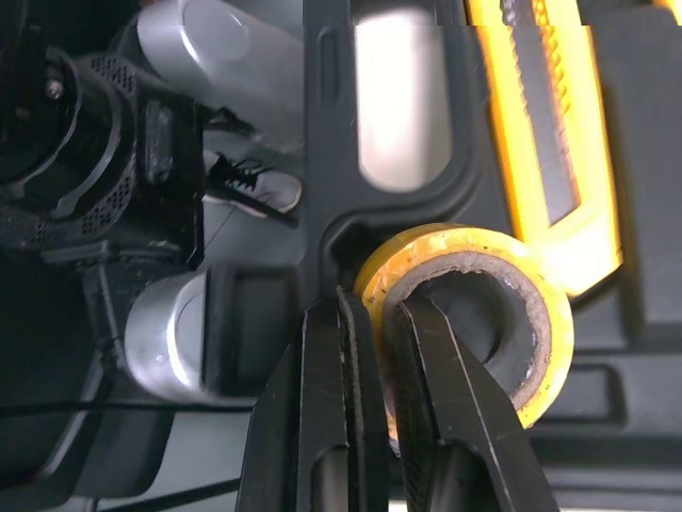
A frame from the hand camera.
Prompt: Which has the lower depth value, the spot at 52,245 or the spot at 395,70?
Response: The spot at 395,70, I think.

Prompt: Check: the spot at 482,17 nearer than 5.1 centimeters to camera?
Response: no

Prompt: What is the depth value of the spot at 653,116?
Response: Estimated at 10.5 centimeters.

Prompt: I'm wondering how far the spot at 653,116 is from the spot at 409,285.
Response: Around 7.9 centimeters, point to point.

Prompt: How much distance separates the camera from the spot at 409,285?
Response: Roughly 9.2 centimeters.

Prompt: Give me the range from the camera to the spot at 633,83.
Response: The spot at 633,83 sits about 10.8 centimeters away.

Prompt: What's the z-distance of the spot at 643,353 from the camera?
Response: The spot at 643,353 sits about 9.5 centimeters away.

